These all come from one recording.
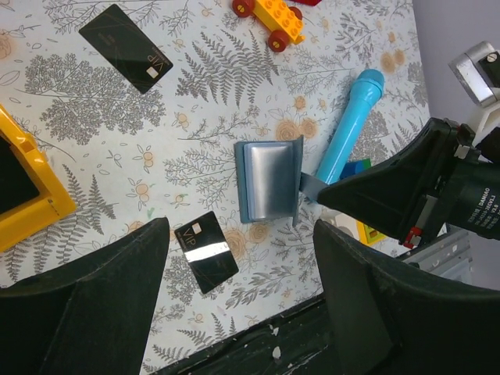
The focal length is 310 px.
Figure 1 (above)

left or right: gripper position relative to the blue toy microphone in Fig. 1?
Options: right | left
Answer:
left
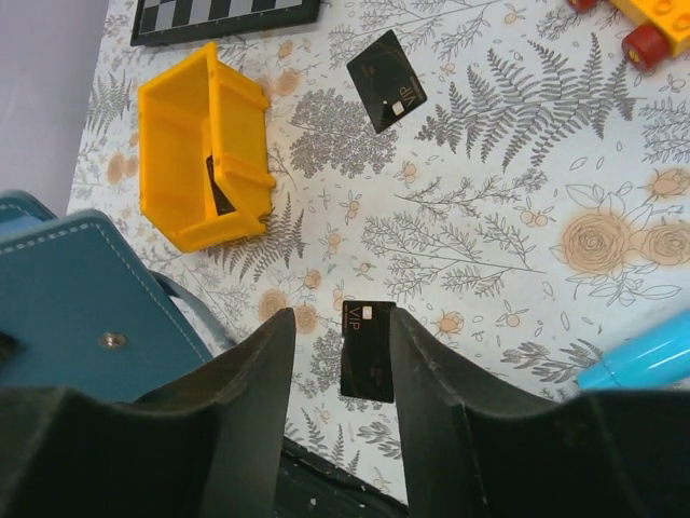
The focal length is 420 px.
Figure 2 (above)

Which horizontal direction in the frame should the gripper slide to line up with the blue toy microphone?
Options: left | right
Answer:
right
